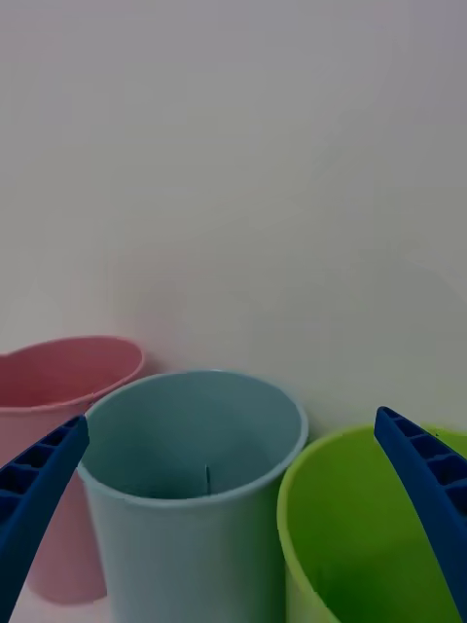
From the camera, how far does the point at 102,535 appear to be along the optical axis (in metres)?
0.24

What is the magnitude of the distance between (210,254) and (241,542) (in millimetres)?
221

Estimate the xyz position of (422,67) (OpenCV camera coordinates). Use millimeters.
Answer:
(110, -141, 216)

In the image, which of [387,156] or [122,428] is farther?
[122,428]

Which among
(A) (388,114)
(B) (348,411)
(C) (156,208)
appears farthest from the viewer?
(C) (156,208)

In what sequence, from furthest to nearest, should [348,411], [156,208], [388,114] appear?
[156,208], [348,411], [388,114]

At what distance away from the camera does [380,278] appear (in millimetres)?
261

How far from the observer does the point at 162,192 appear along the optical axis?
1.148 feet

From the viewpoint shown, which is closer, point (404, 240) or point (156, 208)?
point (404, 240)

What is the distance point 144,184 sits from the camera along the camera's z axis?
360 mm

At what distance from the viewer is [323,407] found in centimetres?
31.9

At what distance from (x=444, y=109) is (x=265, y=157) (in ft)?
0.39

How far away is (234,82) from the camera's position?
0.28 m

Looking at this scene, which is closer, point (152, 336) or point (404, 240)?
point (404, 240)

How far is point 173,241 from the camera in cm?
35.9

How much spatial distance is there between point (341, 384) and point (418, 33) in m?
0.23

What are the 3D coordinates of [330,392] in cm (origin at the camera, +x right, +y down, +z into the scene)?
(8.2, 6.3, 31.0)

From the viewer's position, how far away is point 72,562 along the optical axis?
35.5cm

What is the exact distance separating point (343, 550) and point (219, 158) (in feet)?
1.00

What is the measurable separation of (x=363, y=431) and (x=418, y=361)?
0.06 meters

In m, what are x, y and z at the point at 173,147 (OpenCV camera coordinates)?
(-0.048, -0.145, 0.330)

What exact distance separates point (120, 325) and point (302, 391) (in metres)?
0.23

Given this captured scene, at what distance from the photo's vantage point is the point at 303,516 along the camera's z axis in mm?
230
